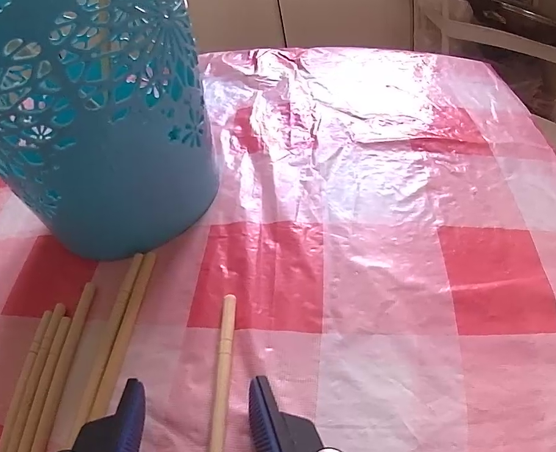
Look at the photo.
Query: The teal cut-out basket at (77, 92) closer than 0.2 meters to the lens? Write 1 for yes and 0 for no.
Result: 1
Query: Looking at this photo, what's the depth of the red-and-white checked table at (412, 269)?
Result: 0.155 meters
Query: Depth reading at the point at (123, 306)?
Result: 0.152 meters
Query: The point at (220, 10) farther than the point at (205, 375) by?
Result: 0.821 meters
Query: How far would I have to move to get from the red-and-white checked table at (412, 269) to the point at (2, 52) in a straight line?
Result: 0.172 meters
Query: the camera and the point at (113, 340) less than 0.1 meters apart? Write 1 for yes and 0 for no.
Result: 0
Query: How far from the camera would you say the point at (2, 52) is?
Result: 0.084 meters
